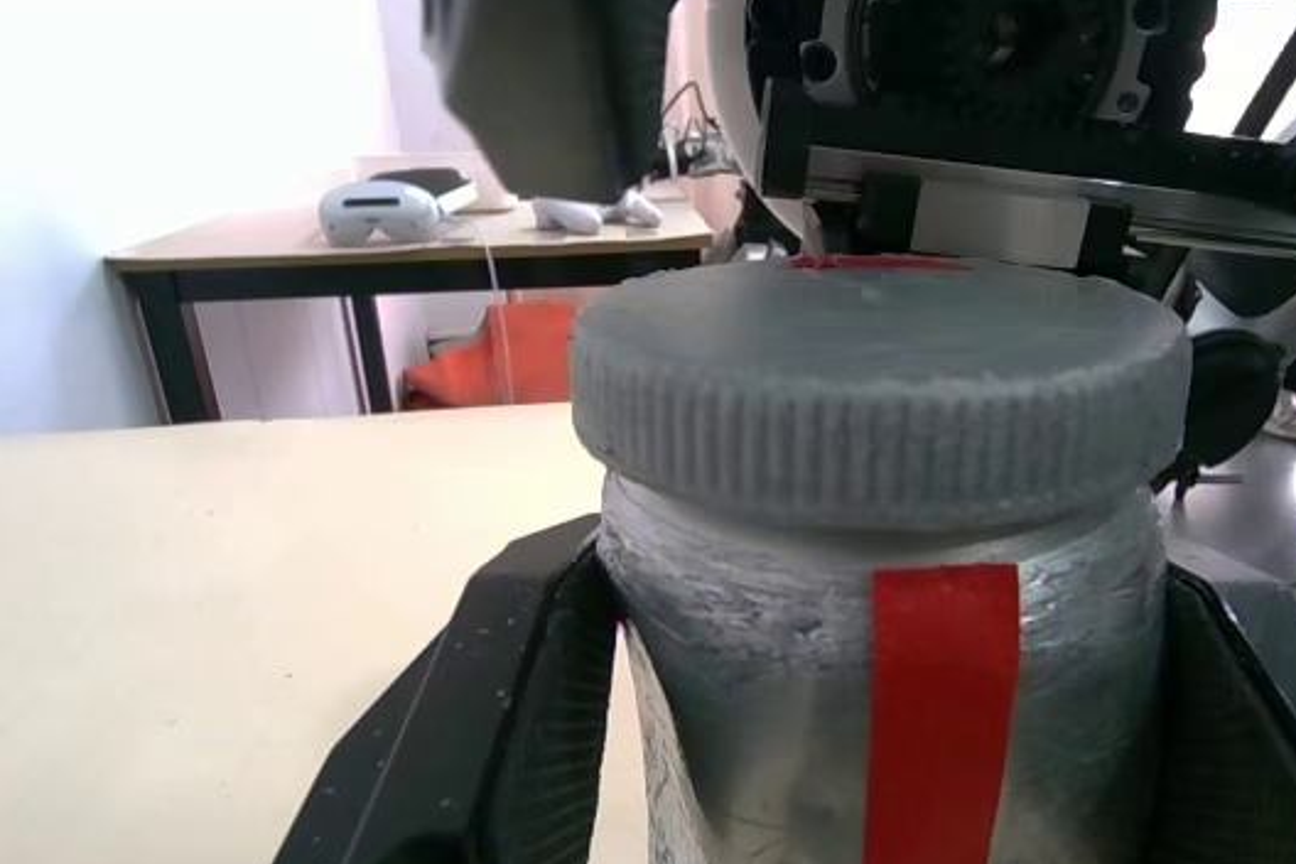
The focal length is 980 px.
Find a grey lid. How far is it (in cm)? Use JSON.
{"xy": [975, 396], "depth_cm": 6.2}
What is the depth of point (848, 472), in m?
0.063
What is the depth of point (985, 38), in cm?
10.5
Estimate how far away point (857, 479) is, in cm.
6.3
